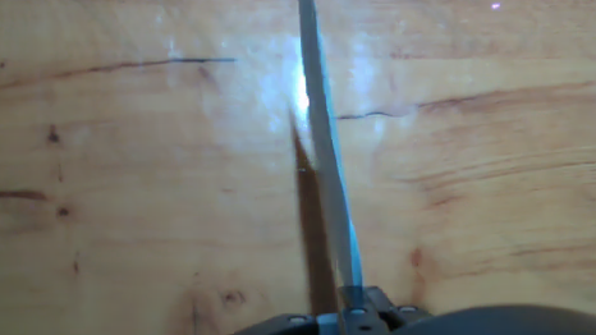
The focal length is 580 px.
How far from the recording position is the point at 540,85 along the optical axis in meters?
0.56

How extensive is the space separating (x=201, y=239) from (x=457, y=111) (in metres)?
0.27

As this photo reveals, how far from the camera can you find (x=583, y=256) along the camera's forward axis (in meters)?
0.56

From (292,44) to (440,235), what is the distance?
23.3 centimetres

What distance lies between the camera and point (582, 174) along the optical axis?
56.2 cm

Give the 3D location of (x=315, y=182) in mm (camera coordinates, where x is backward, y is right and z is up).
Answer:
(-559, 17, -14)

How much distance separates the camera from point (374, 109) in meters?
0.56

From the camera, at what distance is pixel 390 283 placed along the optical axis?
55.9cm

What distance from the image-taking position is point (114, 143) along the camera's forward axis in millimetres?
557

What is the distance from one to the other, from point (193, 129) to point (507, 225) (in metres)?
0.31

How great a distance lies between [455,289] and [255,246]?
195mm

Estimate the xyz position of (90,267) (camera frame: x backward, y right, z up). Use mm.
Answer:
(-553, -202, -98)

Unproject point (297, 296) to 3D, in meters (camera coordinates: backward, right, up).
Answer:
(-0.557, -0.001, -0.124)

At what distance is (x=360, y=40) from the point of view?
22.20 inches

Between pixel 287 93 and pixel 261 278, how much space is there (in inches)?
7.09

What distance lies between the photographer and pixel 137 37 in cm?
56.0

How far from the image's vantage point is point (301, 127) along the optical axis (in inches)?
22.13

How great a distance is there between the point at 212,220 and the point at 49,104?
198mm
